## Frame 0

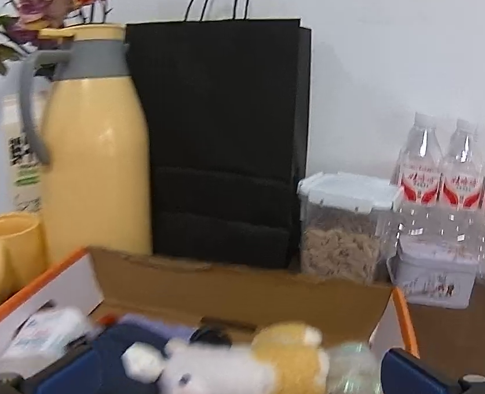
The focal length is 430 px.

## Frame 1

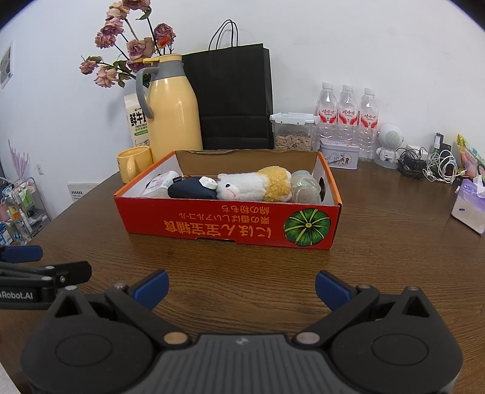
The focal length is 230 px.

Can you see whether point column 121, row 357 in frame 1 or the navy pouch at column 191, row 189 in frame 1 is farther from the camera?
I think the navy pouch at column 191, row 189 in frame 1.
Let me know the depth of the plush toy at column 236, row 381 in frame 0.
Roughly 10.4 in from the viewpoint.
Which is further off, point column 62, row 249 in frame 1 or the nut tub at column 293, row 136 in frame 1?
The nut tub at column 293, row 136 in frame 1.
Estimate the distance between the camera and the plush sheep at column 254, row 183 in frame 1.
About 13.2 in from the camera.
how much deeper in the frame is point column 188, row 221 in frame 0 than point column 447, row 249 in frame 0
Close to 3.2 in.
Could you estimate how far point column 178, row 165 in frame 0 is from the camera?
About 23.1 in from the camera.
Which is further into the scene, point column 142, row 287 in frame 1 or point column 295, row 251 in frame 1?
I think point column 295, row 251 in frame 1.
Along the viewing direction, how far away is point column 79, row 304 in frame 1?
2.4 in or so.
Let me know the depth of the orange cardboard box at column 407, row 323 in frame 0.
About 12.7 in.
